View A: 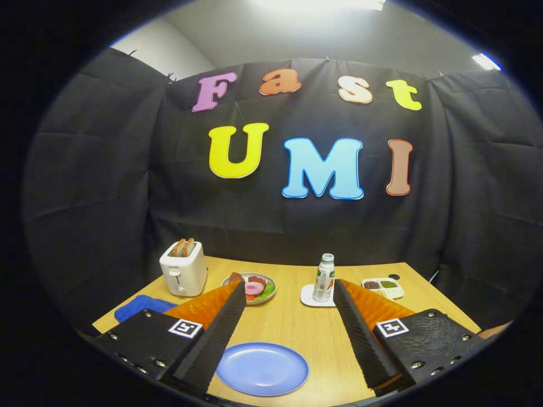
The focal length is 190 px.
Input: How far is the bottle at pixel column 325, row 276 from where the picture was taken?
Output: 20.1 inches.
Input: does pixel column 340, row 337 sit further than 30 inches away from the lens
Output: No.
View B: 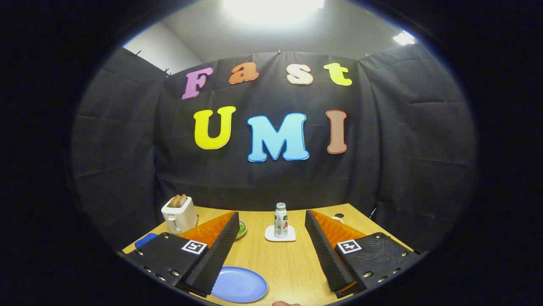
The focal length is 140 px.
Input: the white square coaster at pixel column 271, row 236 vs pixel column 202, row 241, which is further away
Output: The white square coaster at pixel column 271, row 236.
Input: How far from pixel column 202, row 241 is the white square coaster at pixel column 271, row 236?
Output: 23.0 inches.
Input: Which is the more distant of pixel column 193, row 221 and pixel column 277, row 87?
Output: Pixel column 277, row 87.
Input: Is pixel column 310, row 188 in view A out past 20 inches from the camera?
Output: Yes.
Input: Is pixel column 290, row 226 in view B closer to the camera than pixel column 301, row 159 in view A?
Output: Yes.
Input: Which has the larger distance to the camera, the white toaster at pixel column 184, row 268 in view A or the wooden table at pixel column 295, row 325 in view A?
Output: The white toaster.
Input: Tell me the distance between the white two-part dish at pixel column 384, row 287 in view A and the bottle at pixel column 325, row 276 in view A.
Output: 11.3 inches.
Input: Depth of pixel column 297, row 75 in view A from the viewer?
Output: 31.9 inches.
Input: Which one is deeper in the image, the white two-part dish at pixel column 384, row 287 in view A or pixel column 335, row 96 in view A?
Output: Pixel column 335, row 96 in view A.
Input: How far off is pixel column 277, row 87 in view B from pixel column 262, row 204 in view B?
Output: 35.3 inches.
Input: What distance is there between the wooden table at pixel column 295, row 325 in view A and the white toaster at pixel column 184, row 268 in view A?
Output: 15.5 inches.
